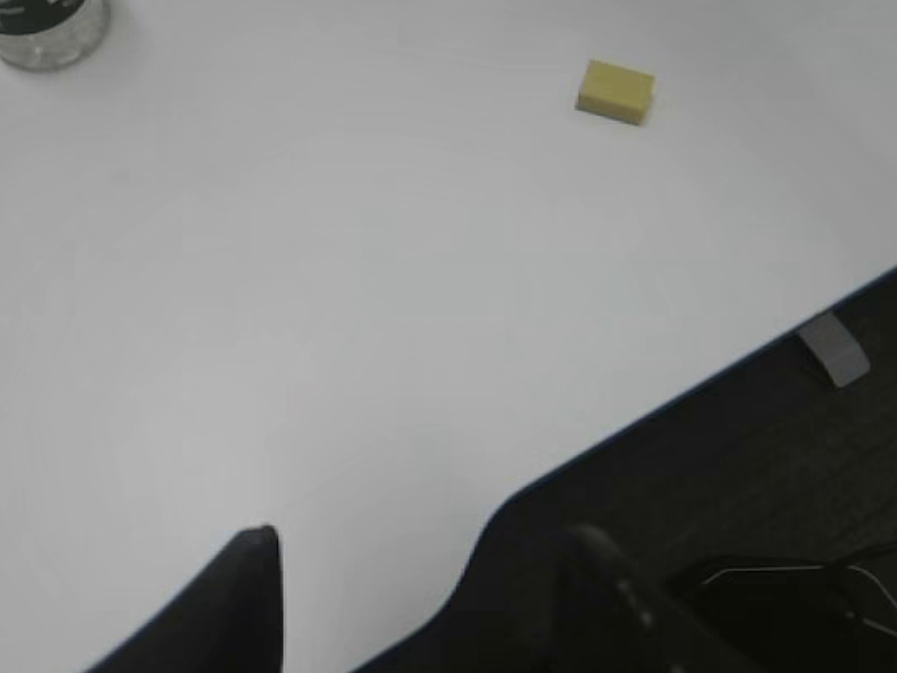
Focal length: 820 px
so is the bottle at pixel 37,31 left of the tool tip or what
Yes.
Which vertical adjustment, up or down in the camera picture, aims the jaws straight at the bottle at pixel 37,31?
Up.
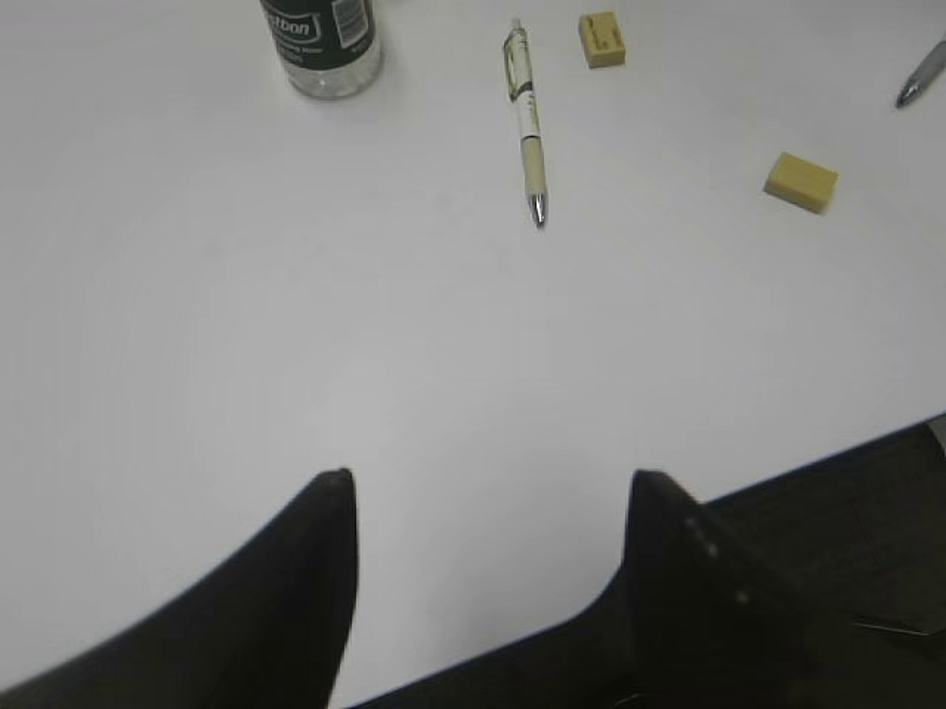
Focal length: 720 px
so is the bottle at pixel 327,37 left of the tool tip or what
Yes.
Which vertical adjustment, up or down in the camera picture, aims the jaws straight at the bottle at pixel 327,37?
Up.
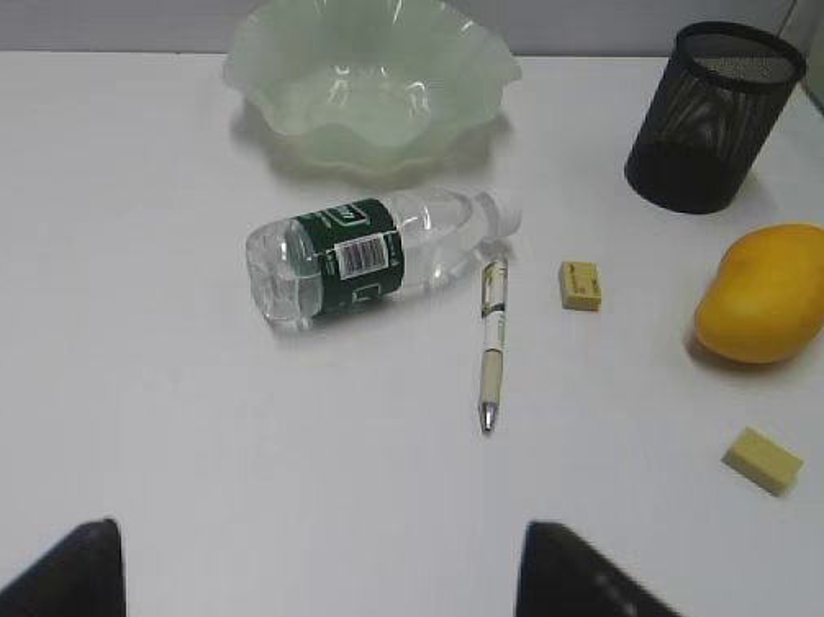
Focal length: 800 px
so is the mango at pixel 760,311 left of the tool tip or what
No.
